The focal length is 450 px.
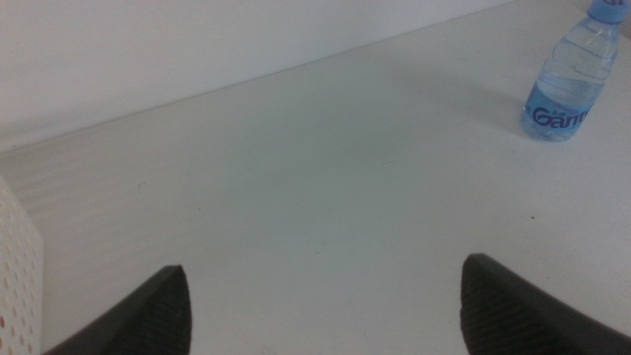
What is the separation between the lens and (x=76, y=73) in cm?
50.6

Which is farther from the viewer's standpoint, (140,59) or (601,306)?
(140,59)

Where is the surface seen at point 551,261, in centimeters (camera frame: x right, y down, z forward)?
(22.2, 7.9, 42.1)

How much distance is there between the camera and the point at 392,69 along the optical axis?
628mm

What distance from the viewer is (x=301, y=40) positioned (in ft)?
2.009

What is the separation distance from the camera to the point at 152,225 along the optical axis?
456 mm

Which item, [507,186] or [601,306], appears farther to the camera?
[507,186]

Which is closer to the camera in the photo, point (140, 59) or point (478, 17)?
point (140, 59)

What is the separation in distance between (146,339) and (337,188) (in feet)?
1.307

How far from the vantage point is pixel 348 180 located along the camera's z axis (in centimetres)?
49.3

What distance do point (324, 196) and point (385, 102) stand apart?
0.178 meters

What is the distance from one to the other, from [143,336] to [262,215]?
0.374 metres

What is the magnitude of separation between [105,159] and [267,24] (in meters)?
0.257

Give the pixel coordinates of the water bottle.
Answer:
(565,84)

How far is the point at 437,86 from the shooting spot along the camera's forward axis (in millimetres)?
600

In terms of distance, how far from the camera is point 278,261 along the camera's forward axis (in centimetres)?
42.6

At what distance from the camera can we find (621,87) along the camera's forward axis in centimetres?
58.8

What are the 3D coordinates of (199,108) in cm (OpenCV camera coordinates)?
(-14.9, -8.9, 57.8)
